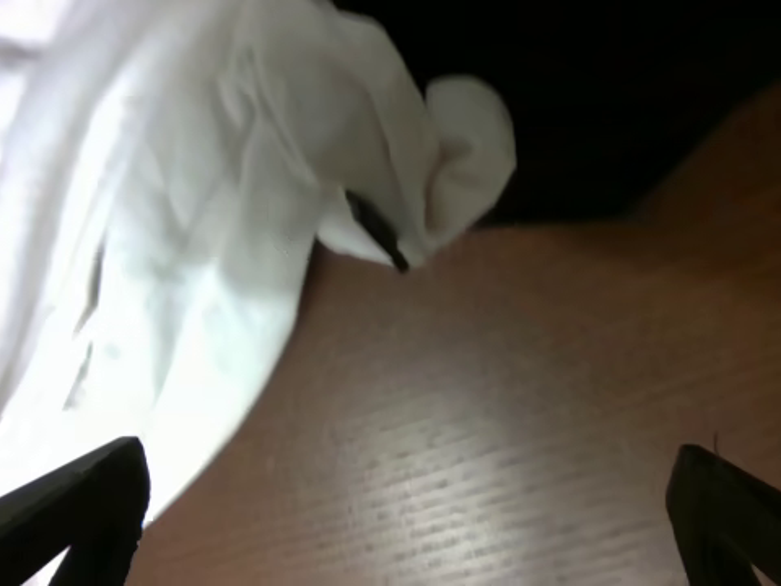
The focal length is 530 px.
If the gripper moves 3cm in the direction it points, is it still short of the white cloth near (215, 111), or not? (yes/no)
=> Yes
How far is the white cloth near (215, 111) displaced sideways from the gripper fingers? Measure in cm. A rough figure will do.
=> Left by 4cm
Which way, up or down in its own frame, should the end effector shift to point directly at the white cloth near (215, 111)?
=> Up
